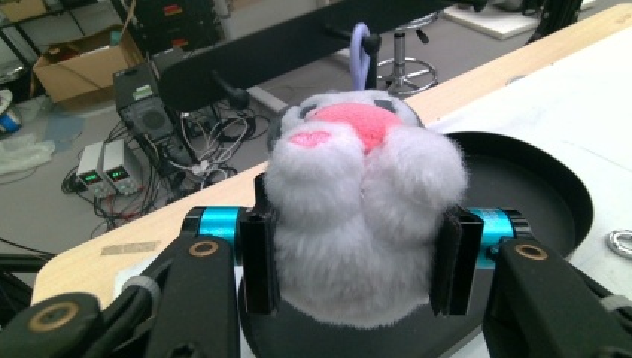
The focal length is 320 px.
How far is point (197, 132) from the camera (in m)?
1.549
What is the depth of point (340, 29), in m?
0.171
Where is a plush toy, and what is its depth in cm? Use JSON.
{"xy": [367, 176], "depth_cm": 8.2}
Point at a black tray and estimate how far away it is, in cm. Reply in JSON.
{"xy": [520, 179], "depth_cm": 31.0}
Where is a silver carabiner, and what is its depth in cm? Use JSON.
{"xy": [614, 237], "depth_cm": 25.3}
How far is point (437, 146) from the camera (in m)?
0.082
